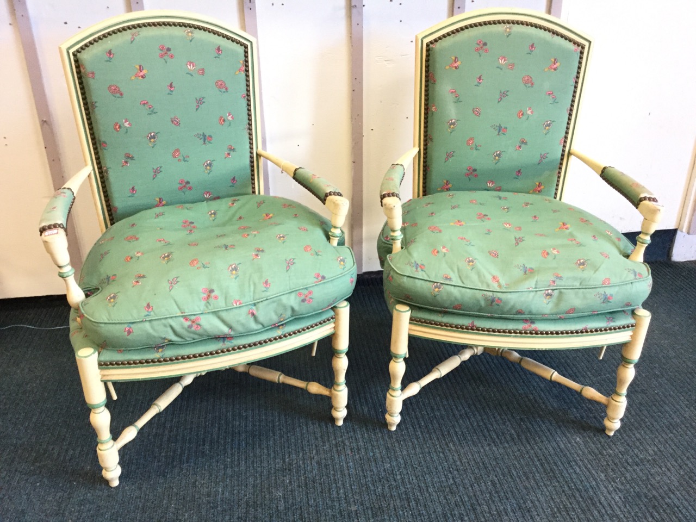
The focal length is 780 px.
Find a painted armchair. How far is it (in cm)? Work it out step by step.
Pixel: (189, 220)
Edges: (144, 11), (217, 366)
Size in pixels = √((217 - 144)² + (366 - 11)²) = 362 px
True size ≈ 84.7 cm
Depth = focal length · true size / size in pixels = 780 · 84.7 / 362 = 182.5 cm
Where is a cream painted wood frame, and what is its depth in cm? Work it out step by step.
Pixel: (208, 358)
Edges: (131, 14), (204, 372)
Size in pixels = √((204 - 131)² + (372 - 14)²) = 365 px
True size ≈ 82.2 cm
Depth = focal length · true size / size in pixels = 780 · 82.2 / 365 = 175.7 cm
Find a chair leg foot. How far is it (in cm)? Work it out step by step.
Pixel: (99, 413)
Edges: (84, 348), (114, 486)
Size in pixels = √((114 - 84)² + (486 - 348)²) = 141 px
True size ≈ 30.3 cm
Depth = focal length · true size / size in pixels = 780 · 30.3 / 141 = 167.6 cm
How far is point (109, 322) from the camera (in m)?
1.567
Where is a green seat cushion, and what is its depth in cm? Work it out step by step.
Pixel: (210, 273)
Edges: (87, 291), (350, 250)
Size in pixels = √((350 - 87)² + (291 - 250)²) = 266 px
True size ≈ 57.4 cm
Depth = focal length · true size / size in pixels = 780 · 57.4 / 266 = 168.3 cm
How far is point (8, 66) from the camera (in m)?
2.094
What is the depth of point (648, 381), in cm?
210.4
